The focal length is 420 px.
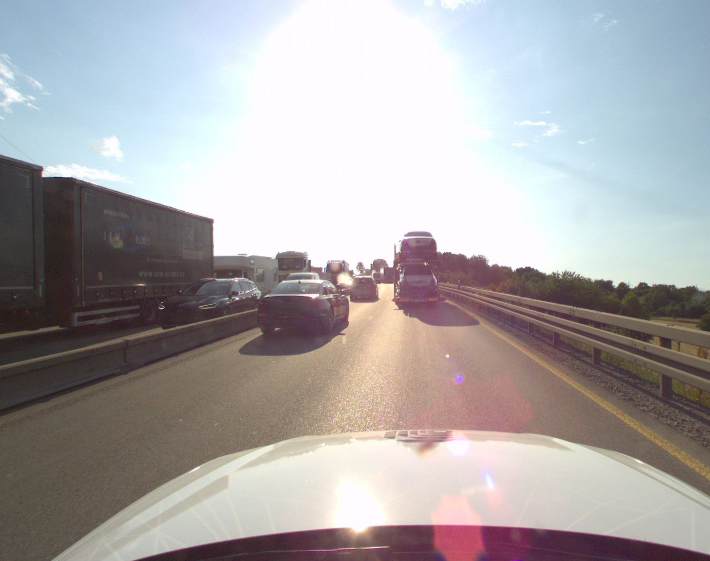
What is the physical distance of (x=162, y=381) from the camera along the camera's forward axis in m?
6.65

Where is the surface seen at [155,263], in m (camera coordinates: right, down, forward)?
(-6.32, -0.56, 14.70)

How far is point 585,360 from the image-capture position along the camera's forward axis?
6.89m

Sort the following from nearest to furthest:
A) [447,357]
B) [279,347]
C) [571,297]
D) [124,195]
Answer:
[447,357]
[279,347]
[124,195]
[571,297]

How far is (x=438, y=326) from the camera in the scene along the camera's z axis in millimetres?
12317

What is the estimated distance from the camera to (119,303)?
14325mm

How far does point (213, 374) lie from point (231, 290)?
835 cm

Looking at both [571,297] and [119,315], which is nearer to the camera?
[119,315]

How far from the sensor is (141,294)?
1401cm

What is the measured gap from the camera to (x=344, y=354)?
26.8ft

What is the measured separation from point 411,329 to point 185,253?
9448 millimetres

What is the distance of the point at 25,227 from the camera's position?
33.0 ft

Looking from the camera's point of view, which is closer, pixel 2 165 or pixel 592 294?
pixel 2 165

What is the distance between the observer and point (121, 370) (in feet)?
24.1

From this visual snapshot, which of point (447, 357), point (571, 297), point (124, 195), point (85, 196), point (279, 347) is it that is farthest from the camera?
point (571, 297)

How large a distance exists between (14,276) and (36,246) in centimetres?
82

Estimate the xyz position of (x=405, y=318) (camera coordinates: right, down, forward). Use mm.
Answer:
(1886, 1347, 14805)

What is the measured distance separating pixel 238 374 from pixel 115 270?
785 centimetres

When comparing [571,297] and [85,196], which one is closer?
[85,196]

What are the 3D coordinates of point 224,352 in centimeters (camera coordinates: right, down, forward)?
(-257, 144, 903)

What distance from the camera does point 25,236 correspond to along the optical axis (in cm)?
1007

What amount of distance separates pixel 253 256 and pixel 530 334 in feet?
57.2

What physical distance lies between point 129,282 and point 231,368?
7.86 meters
